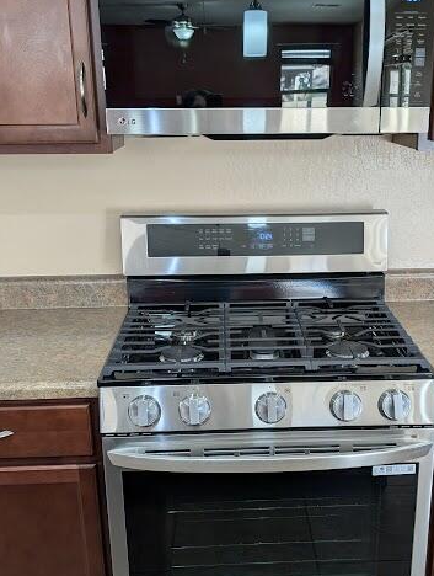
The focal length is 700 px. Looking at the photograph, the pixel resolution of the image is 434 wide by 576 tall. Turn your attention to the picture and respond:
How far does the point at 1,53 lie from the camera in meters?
1.79

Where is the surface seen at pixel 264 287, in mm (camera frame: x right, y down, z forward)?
(148, -1, 2143)

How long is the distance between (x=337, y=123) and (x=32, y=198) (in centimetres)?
97

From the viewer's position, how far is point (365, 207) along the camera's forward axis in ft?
7.12

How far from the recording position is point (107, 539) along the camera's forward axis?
5.71ft

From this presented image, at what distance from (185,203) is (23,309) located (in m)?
0.59

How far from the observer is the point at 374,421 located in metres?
1.59

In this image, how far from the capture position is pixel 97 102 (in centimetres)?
182

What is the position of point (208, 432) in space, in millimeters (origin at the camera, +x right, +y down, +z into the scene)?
(-20, 334, 1611)

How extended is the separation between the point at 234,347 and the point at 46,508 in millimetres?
603

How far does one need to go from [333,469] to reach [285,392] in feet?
0.71

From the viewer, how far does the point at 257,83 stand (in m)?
1.74

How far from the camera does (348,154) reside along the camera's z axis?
2.14 m

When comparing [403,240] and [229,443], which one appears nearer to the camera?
[229,443]

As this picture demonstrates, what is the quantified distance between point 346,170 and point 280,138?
0.25 meters

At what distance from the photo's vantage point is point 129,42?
172 cm

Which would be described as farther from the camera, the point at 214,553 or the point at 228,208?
the point at 228,208

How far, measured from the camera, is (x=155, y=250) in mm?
2134

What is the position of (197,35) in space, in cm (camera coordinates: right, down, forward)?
(-4, -59, 170)

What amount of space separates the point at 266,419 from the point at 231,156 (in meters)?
0.89
